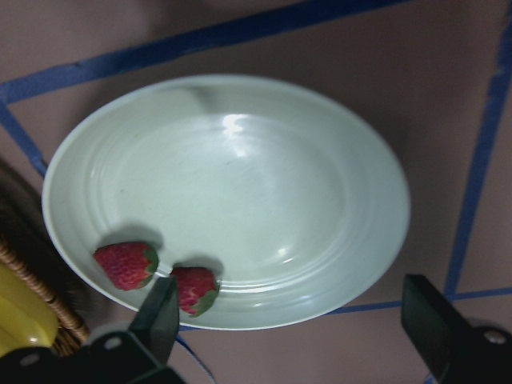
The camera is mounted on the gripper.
Query: To centre the red strawberry at (x=129, y=263) in the frame, would a left or right pan of the camera help?
Result: left
Query: Which side should I shove the red strawberry at (x=129, y=263) from, right or left, so it slides out of the frame across the more distant side edge?
Result: left
